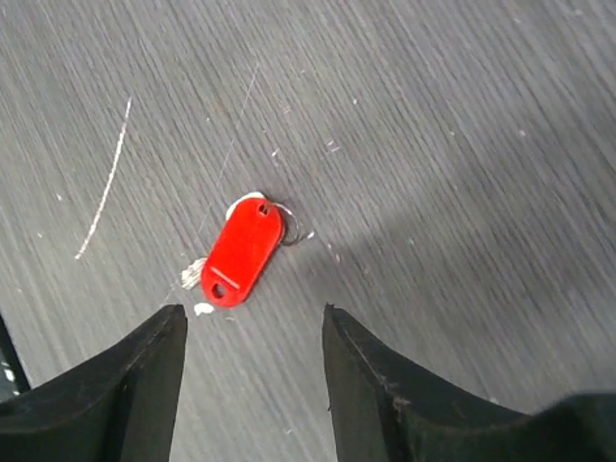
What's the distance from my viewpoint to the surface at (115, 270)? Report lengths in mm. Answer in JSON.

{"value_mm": 226}

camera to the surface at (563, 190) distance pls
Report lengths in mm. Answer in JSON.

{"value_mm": 167}

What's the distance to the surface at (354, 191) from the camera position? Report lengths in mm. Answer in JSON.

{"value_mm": 189}

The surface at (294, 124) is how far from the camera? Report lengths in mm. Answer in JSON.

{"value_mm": 196}

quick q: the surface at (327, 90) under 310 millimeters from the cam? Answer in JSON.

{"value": true}

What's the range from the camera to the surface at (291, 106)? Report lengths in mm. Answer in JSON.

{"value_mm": 196}

